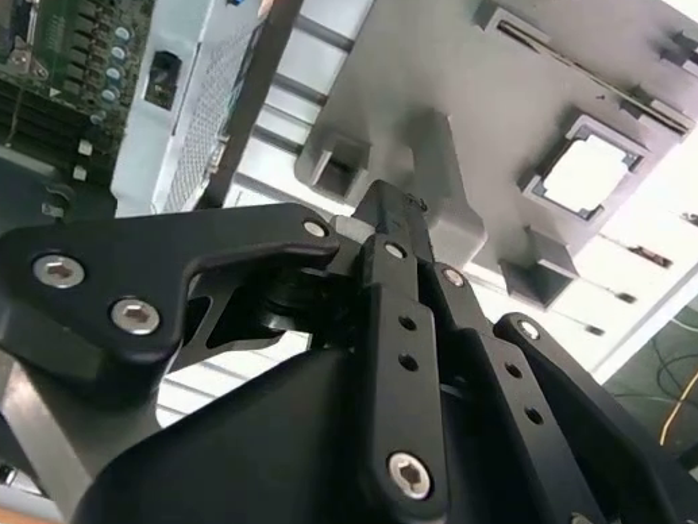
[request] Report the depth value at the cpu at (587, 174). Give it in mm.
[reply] About 345 millimetres from the camera.
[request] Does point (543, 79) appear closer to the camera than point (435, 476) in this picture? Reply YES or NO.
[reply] NO.
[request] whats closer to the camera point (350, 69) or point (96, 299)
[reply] The closer one is point (96, 299).
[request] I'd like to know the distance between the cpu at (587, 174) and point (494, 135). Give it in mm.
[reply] 66 millimetres
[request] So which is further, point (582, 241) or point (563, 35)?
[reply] I'd go with point (582, 241).
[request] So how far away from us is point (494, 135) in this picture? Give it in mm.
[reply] It's about 350 millimetres away.
